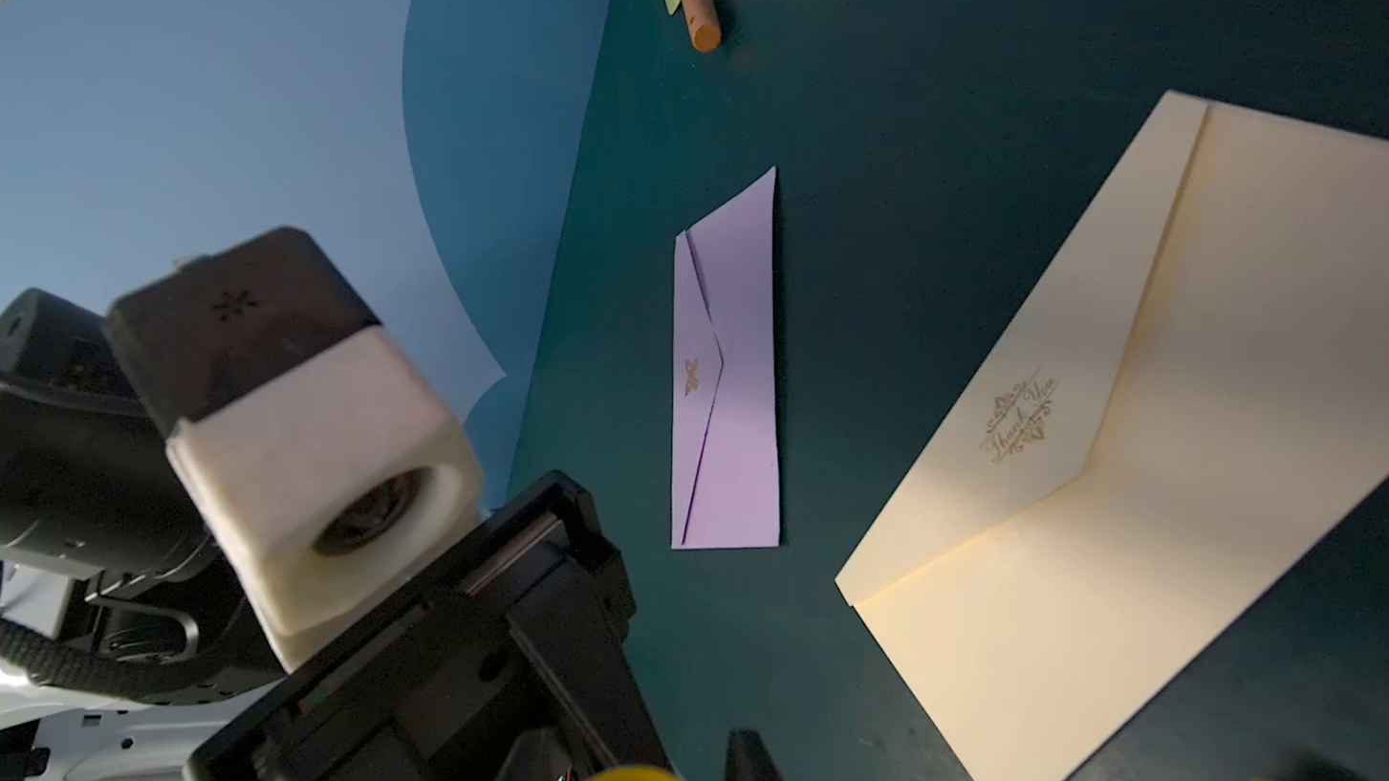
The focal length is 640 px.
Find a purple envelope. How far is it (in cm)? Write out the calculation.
Position in the image: (725, 439)
Edges: (725, 205), (725, 548)
Apparent size = 548 - 205 = 343 px
True size: about 21.7 cm
Depth = focal length * true size / apparent size = 640 * 21.7 / 343 = 40.5 cm
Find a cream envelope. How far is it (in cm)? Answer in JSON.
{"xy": [1285, 295], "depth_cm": 18.6}
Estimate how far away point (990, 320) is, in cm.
26.6
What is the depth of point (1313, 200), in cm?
18.4
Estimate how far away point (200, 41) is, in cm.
58.8
